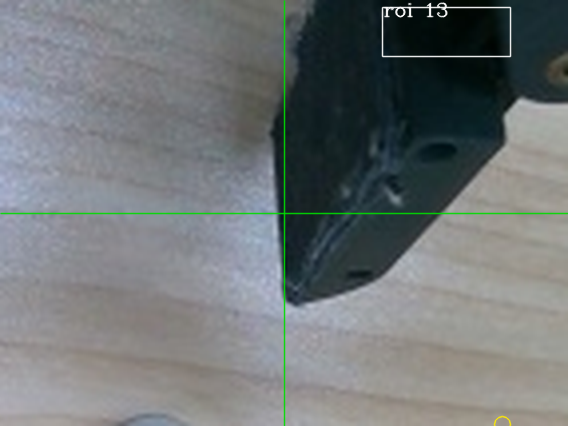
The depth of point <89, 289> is 4.5 inches.
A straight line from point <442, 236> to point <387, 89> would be 2.2 inches long.
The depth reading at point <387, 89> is 2.7 inches.
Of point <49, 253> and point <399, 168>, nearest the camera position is point <399, 168>.
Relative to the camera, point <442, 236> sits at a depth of 4.8 inches.
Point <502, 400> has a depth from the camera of 5.3 inches.
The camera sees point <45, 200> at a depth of 4.3 inches.
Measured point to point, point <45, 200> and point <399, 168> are 2.1 inches apart.
